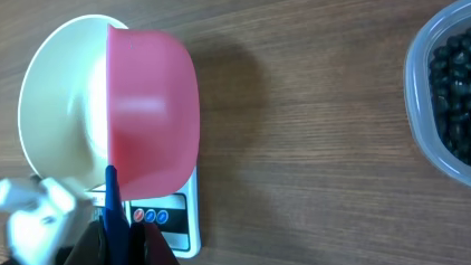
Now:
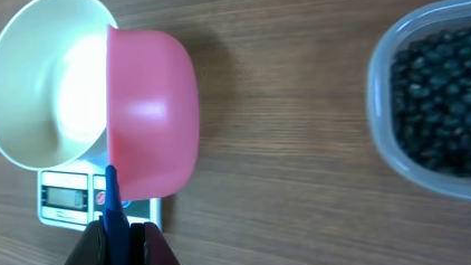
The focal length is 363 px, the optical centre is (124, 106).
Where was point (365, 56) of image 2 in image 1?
[401, 54]
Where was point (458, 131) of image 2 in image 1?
out of view
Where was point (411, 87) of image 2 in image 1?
[454, 85]
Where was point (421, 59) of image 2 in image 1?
[462, 55]
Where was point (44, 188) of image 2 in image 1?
hidden
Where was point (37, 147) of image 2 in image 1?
[71, 165]
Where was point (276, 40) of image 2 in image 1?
[304, 45]
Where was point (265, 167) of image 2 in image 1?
[303, 175]
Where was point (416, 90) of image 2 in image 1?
[461, 86]
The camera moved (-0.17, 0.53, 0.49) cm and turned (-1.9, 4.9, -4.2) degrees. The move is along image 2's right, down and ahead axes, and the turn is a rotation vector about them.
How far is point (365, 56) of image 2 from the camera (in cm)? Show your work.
Same point in image 1: (401, 54)
Lens distortion: small
Without the rotation = (401, 54) rotated by (1.9, -4.9, 4.2) degrees = (359, 63)
Shift in y = 63 - 56 = 7 px, too small to triangulate
Depth by eye ≈ 29.3 cm
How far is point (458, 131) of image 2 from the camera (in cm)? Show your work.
Same point in image 1: out of view, so can't triangulate
Depth by eye ≈ 21.9 cm
